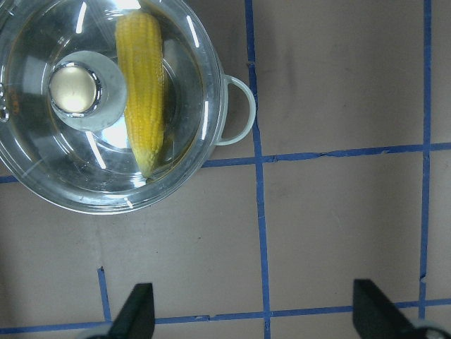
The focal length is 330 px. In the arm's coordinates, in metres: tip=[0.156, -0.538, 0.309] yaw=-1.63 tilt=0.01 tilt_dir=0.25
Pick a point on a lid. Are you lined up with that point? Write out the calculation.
Lid: at (65, 143)
Where the gripper would land: (238, 191)
Offset right in the picture ≈ -0.202 m
Offset up in the picture ≈ 0.075 m
Picture right, in the arm's axes = (cos(yaw), sin(yaw)) = (cos(-1.63), sin(-1.63)) = (-0.059, -0.998)
Picture up, in the arm's axes = (-sin(yaw), cos(yaw)) = (0.998, -0.059)
Move = offset right · picture right + offset up · picture up = -0.202 · (-0.059, -0.998) + 0.075 · (0.998, -0.059) = (0.087, 0.197) m
New position = tip + move = (0.156, -0.538) + (0.087, 0.197) = (0.243, -0.341) m
Length of the move = √(0.087² + 0.197²) = 0.215 m
Lined up (within 0.02 m)? 0.215 ≥ 0.02, so no
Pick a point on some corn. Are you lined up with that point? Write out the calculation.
Corn: at (138, 34)
Where the gripper would land: (238, 191)
Offset right in the picture ≈ -0.102 m
Offset up in the picture ≈ 0.184 m
Picture right, in the arm's axes = (cos(yaw), sin(yaw)) = (cos(-1.63), sin(-1.63)) = (-0.059, -0.998)
Picture up, in the arm's axes = (-sin(yaw), cos(yaw)) = (0.998, -0.059)
Move = offset right · picture right + offset up · picture up = -0.102 · (-0.059, -0.998) + 0.184 · (0.998, -0.059) = (0.190, 0.091) m
New position = tip + move = (0.156, -0.538) + (0.190, 0.091) = (0.346, -0.447) m
Length of the move = √(0.190² + 0.091²) = 0.211 m
Lined up (within 0.02 m)? 0.211 ≥ 0.02, so no
